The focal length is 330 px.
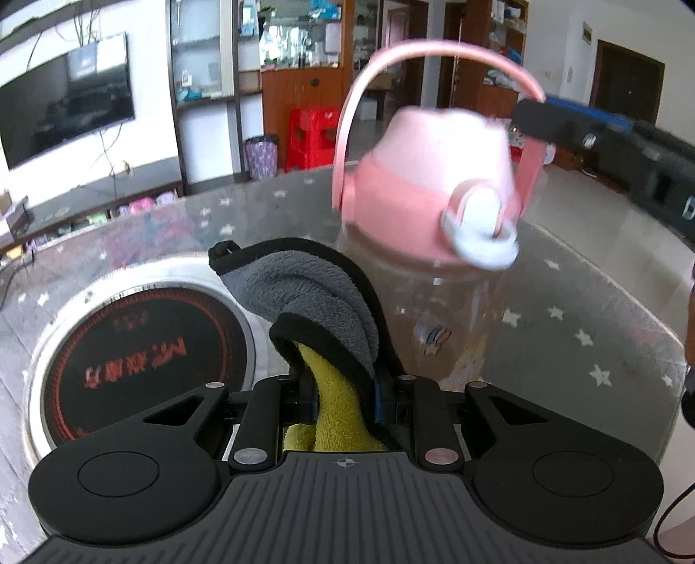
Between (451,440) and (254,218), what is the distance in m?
0.442

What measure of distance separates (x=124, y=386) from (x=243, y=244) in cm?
23.5

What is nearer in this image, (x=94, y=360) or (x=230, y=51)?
(x=94, y=360)

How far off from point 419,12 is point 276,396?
19.317 ft

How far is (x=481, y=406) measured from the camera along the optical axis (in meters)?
0.078

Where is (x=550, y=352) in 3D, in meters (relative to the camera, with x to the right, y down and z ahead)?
(0.207, 0.068, 0.277)

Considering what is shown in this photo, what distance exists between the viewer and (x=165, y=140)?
184.0 cm

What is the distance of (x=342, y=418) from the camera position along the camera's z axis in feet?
0.316

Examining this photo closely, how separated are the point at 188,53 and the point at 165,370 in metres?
1.954

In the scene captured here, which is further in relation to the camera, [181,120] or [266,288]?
[181,120]

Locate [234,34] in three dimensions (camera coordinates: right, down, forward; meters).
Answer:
(-0.640, -1.441, 1.363)

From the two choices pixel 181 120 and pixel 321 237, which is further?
pixel 181 120

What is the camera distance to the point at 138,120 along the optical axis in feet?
5.412

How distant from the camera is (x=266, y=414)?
0.258 feet

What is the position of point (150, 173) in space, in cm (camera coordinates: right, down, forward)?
(-126.0, -72.1, 172.6)

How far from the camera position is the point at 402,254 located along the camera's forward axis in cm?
14.8

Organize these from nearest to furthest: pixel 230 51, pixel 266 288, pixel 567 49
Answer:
pixel 266 288 → pixel 230 51 → pixel 567 49

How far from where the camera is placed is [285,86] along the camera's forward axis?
2029 mm

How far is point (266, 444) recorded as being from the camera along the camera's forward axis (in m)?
0.065

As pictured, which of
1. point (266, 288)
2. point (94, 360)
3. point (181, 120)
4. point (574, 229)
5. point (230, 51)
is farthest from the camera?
point (574, 229)

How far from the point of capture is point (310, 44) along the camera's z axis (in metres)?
2.098

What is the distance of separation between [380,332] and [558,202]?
3158 mm

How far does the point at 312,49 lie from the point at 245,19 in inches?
31.32
